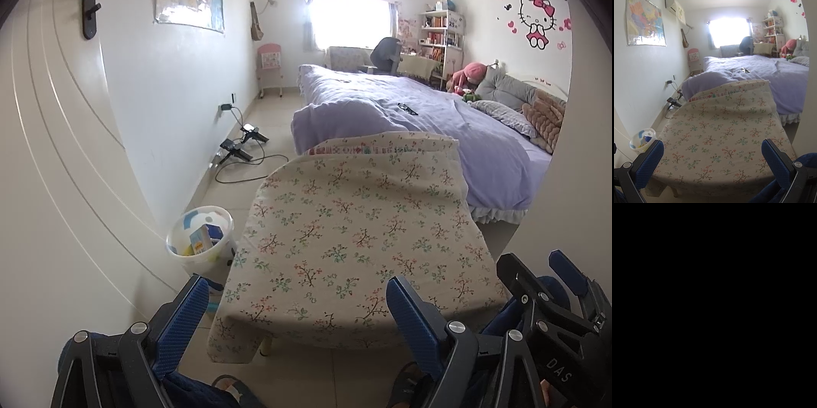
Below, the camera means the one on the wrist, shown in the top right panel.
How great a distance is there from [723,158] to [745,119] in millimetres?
247

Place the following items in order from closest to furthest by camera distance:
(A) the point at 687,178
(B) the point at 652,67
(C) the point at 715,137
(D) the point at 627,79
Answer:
(A) the point at 687,178
(C) the point at 715,137
(D) the point at 627,79
(B) the point at 652,67

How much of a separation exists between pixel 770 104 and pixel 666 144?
1.858ft

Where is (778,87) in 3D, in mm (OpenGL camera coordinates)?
(410, 91, -578)

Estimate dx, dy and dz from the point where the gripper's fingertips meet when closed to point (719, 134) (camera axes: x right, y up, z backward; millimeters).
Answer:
(20, -106, -321)

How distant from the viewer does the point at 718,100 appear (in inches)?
21.63

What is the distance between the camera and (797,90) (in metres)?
0.55

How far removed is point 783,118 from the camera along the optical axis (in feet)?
1.92

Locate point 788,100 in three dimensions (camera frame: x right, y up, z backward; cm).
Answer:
(48.8, 0.7, -56.7)

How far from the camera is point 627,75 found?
2.037ft

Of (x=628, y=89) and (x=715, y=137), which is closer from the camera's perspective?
(x=715, y=137)

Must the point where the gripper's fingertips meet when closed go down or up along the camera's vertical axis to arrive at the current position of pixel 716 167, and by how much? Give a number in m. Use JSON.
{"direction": "down", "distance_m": 0.186}

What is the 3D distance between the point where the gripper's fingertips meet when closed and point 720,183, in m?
0.25

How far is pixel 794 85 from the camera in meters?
0.55

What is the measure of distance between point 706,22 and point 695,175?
11.567 feet

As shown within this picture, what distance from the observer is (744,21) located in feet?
8.35

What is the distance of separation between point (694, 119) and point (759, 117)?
0.36 meters

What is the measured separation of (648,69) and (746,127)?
1.13m

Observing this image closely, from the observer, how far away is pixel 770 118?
47.7 cm

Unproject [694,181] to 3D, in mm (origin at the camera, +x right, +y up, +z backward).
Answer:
(-66, -265, -262)

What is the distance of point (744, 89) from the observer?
1.803ft

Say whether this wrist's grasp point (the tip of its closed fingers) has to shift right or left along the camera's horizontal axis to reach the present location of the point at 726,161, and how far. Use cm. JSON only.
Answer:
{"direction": "right", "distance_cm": 4.2}

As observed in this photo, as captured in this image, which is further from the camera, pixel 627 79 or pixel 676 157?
pixel 627 79

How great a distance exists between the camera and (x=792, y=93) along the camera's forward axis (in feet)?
1.83

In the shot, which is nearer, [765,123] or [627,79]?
[765,123]

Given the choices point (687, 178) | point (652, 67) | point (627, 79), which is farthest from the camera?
point (652, 67)

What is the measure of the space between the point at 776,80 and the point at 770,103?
0.641 feet
